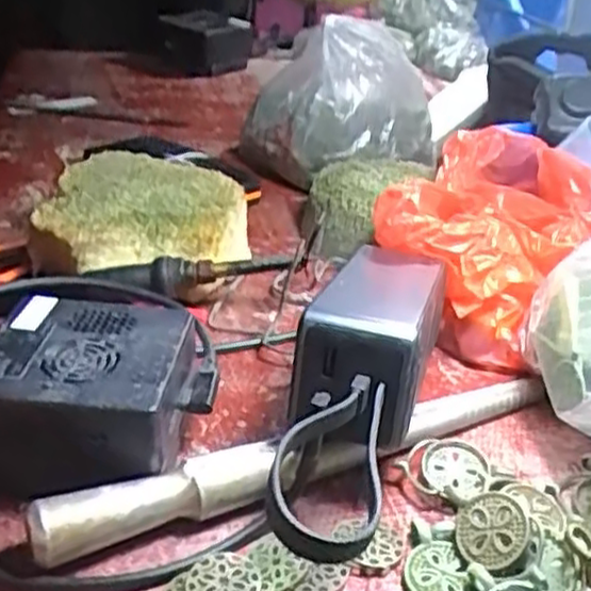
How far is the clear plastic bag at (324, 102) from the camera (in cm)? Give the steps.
Endpoints: (240, 133), (432, 133)
Physical size ≈ 13.9 cm
Size in the image = 432 - 240 = 192 px
Focal length ≈ 780 px
Depth = focal length · physical size / size in the image = 780 · 13.9 / 192 = 56.5 cm
